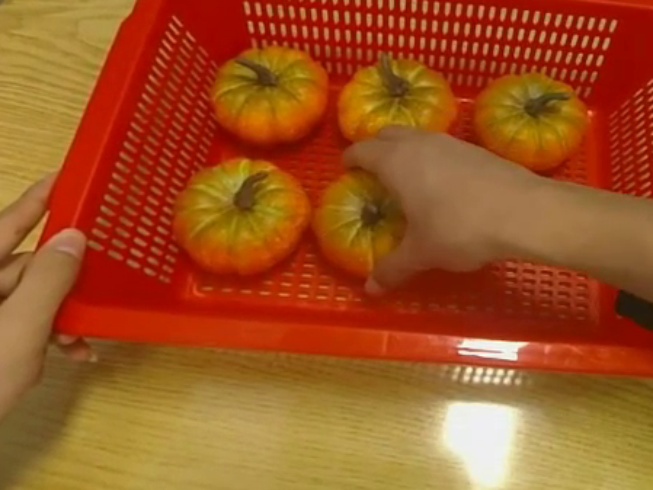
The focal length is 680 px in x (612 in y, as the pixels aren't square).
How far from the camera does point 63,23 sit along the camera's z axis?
21.78 inches

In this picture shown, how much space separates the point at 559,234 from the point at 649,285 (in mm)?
44

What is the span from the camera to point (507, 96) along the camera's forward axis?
43.2 cm

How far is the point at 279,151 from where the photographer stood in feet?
1.567

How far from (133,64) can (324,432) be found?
0.258 m

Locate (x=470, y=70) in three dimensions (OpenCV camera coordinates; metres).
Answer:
(0.102, -0.139, 0.470)

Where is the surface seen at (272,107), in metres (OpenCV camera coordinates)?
(-0.034, -0.097, 0.439)

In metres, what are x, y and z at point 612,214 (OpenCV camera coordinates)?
(0.120, -0.013, 0.271)

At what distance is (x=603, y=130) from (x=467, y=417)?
234 mm

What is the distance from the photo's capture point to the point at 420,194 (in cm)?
32.8

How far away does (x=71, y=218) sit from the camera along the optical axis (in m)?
0.370

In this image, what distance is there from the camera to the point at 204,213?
417 mm

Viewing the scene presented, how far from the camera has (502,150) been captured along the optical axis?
1.402 feet

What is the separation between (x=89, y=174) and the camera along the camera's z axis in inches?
14.94

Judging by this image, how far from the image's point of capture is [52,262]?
1.148 ft
